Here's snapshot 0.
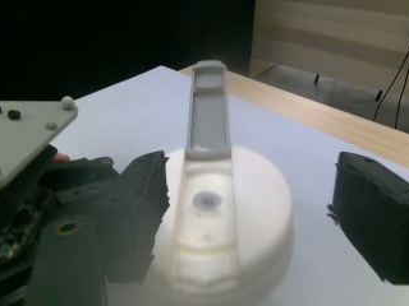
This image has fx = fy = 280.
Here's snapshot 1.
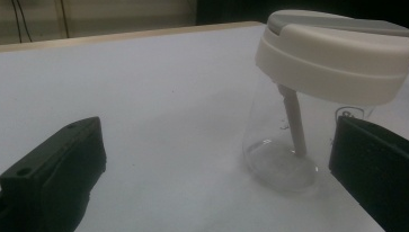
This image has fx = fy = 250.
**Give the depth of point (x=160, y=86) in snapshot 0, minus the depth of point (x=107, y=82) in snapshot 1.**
0.19 m

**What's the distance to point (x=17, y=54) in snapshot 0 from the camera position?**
~0.64 m

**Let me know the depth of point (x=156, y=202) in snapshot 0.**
~0.09 m

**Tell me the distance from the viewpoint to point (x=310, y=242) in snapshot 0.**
~0.23 m

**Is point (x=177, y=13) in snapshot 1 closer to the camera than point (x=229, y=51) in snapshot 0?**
no

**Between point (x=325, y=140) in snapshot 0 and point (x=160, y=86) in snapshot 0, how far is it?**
~0.28 m

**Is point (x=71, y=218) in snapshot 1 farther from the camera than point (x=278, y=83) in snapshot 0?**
no

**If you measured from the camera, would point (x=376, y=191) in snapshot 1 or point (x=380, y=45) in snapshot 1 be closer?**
point (x=376, y=191) in snapshot 1

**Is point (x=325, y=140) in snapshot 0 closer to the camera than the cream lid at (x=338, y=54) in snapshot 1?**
no

